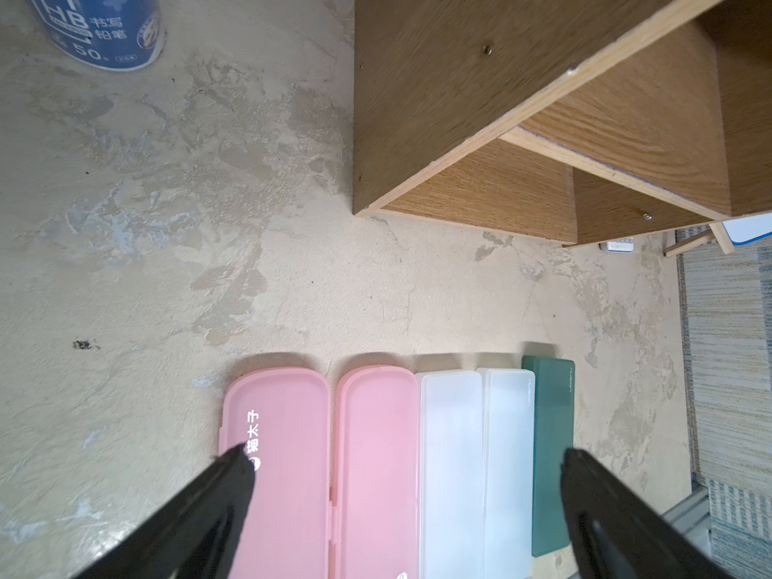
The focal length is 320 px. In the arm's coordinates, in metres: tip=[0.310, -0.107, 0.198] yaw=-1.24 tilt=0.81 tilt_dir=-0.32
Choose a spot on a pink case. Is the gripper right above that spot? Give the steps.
Pink case: at (368, 521)
Going straight down, the gripper lands at: (288, 387)
Error right in the picture ≈ 0.068 m
Error up in the picture ≈ -0.105 m
Picture right, in the arm's axes = (cos(yaw), sin(yaw)) = (cos(-1.24), sin(-1.24)) = (0.325, -0.946)
Picture up, in the arm's axes = (-sin(yaw), cos(yaw)) = (0.946, 0.325)
Move = error right * picture right + error up * picture up = 0.068 * (0.325, -0.946) + (-0.105) * (0.946, 0.325) = (-0.077, -0.098) m
Goal = tip + move = (0.310, -0.107) + (-0.077, -0.098) = (0.233, -0.205) m
Length of the move = sqrt((-0.077)^2 + (-0.098)^2) = 0.125 m
Lined up (within 0.02 m)? 0.125 >= 0.02, so no
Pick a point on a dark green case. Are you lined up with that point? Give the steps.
Dark green case: at (555, 391)
Going straight down, the gripper lands at: (288, 387)
Error right in the picture ≈ 0.302 m
Error up in the picture ≈ -0.028 m
Picture right, in the arm's axes = (cos(yaw), sin(yaw)) = (cos(-1.24), sin(-1.24)) = (0.325, -0.946)
Picture up, in the arm's axes = (-sin(yaw), cos(yaw)) = (0.946, 0.325)
Move = error right * picture right + error up * picture up = 0.302 * (0.325, -0.946) + (-0.028) * (0.946, 0.325) = (0.072, -0.295) m
Goal = tip + move = (0.310, -0.107) + (0.072, -0.295) = (0.382, -0.402) m
Length of the move = sqrt(0.072^2 + (-0.295)^2) = 0.304 m
Lined up (within 0.02 m)? 0.304 >= 0.02, so no
